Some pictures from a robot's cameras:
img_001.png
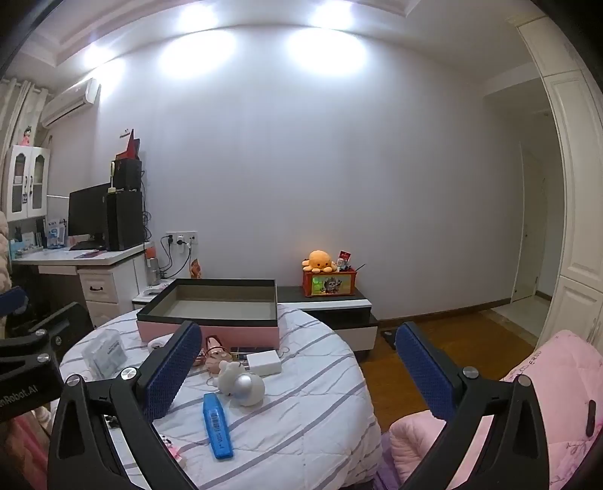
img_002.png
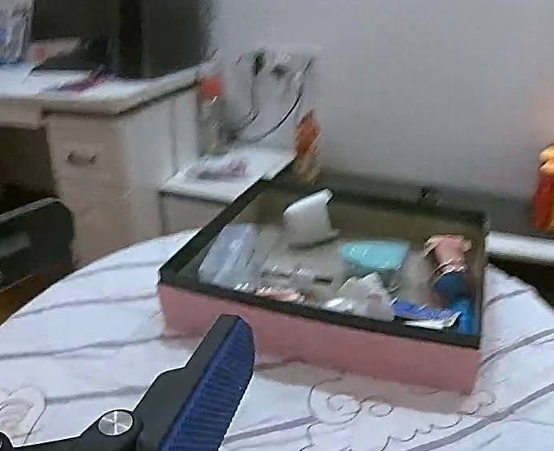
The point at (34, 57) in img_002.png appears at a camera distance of 193.3 centimetres.
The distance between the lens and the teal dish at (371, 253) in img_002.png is 49.0 centimetres.
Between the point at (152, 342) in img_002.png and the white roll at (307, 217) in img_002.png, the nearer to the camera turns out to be the point at (152, 342) in img_002.png.
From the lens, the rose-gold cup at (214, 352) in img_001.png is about 31.6 centimetres away.
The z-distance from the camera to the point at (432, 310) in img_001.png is 185.4 centimetres.
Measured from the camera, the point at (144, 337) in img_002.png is 43.4 centimetres away.
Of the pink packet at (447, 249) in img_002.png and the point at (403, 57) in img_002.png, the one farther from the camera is the point at (403, 57) in img_002.png.
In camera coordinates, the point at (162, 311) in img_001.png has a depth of 47.2 centimetres.
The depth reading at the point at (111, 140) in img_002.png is 125.6 centimetres.
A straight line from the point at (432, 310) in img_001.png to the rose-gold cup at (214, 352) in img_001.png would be 209.1 centimetres long.
